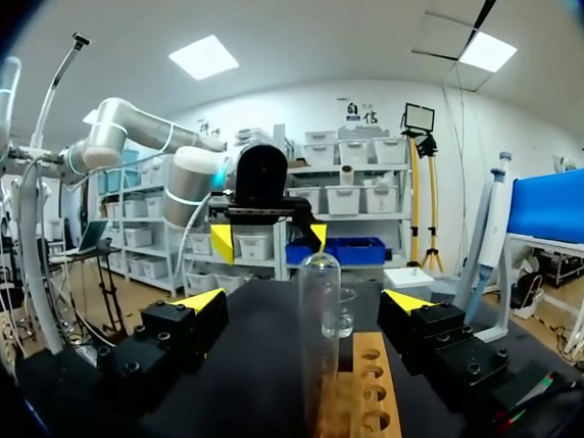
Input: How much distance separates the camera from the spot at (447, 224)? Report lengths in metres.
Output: 1.97 m
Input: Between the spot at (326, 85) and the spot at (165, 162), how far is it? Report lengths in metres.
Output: 2.17 m
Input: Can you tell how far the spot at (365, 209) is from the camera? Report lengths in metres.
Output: 1.79 m
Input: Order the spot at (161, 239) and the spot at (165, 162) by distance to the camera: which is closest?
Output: the spot at (165, 162)
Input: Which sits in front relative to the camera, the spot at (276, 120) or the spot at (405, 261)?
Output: the spot at (405, 261)
